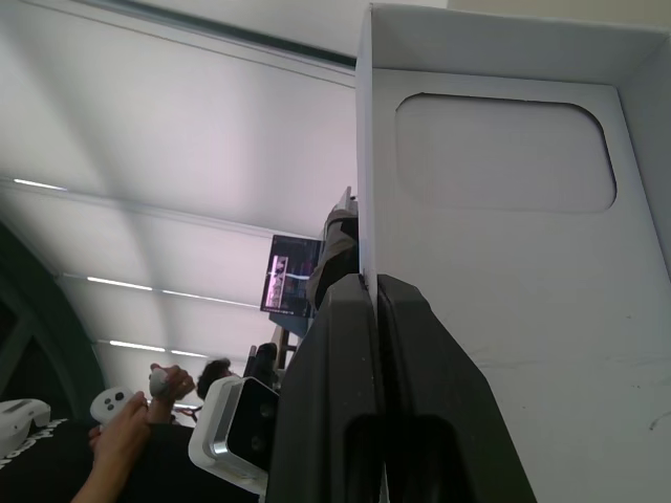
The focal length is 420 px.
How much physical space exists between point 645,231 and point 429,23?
0.102 meters

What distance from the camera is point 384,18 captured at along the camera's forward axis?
0.418 ft

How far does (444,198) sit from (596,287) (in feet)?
0.181

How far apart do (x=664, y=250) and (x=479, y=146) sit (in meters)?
0.071

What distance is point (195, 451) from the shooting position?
0.654ft

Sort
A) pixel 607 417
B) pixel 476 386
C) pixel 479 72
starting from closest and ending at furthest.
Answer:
pixel 476 386 → pixel 607 417 → pixel 479 72

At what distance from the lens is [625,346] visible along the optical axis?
0.399 feet

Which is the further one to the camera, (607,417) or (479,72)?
(479,72)

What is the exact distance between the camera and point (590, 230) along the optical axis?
13.8 cm

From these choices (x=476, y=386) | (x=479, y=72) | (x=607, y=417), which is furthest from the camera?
(x=479, y=72)

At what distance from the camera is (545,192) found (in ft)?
0.464

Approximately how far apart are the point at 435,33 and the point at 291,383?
0.121m

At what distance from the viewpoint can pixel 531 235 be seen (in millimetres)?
133

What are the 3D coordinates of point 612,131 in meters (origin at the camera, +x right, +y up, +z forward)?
(0.106, 0.045, 0.153)

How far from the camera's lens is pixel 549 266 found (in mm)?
130

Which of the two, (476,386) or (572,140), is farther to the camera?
(572,140)

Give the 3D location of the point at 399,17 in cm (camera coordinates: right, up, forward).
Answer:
(2.2, 7.3, 12.7)

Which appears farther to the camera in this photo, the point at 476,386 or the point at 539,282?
the point at 539,282

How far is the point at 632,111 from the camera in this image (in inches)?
5.99

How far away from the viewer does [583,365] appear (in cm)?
11.8

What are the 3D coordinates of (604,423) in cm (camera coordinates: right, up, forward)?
(7.5, -4.7, 11.2)

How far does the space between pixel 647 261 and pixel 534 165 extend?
0.159ft

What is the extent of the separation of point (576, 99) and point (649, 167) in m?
0.036
